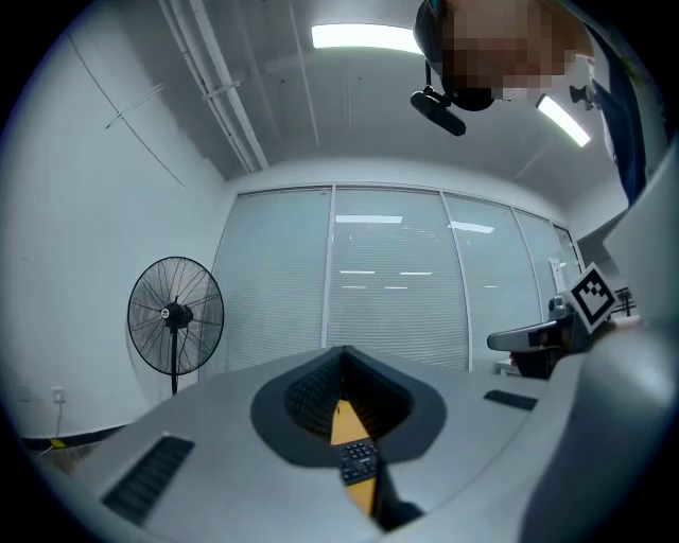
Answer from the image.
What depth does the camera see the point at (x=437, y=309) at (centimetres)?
99.1 centimetres.

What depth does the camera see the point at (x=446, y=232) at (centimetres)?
114.2 centimetres.

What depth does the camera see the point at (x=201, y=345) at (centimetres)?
76.0 centimetres.

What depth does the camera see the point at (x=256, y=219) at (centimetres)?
124.7 centimetres.

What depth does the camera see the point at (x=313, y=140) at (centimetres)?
146.9 centimetres.

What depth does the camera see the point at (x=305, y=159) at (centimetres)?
139.1 centimetres.

